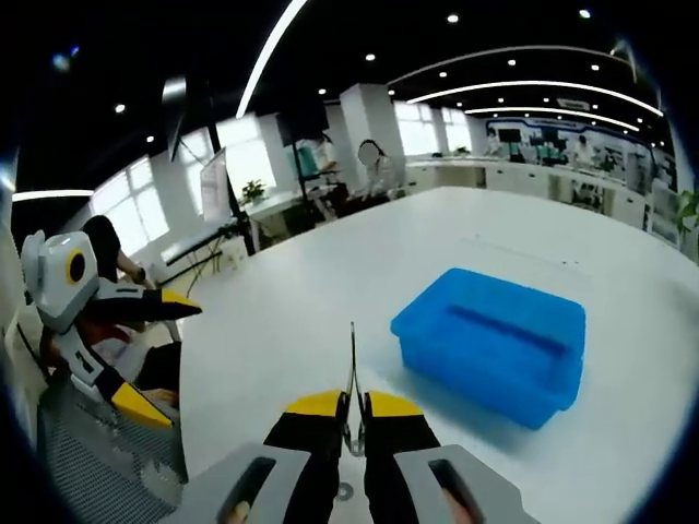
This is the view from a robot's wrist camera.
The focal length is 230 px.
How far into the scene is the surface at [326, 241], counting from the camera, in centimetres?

59.0 centimetres

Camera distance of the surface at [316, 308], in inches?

13.2 inches

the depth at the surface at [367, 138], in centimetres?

355.7 centimetres

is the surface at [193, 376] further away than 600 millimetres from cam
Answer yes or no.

no

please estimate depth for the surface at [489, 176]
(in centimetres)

208.1 centimetres

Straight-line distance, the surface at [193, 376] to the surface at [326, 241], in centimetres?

44.3 centimetres

